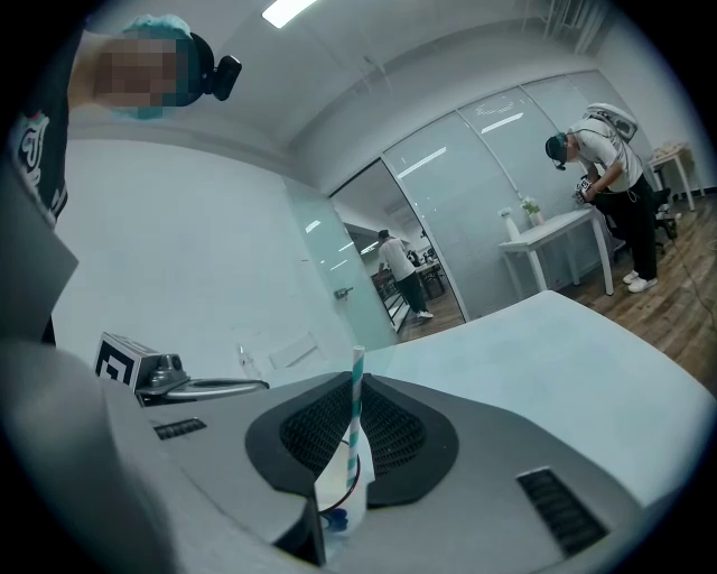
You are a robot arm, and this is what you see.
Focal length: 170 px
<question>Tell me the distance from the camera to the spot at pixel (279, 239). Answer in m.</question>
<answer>1.22m.</answer>
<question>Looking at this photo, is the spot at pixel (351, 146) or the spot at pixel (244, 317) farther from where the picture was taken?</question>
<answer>The spot at pixel (351, 146).</answer>
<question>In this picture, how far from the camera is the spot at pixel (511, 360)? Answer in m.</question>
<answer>0.21m.</answer>
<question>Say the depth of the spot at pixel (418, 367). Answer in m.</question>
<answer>0.35m.</answer>
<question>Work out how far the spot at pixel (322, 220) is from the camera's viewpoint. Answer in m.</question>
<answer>1.80m.</answer>
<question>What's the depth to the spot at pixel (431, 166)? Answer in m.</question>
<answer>1.50m.</answer>
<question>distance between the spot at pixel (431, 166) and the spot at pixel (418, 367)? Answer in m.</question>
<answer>1.98m.</answer>
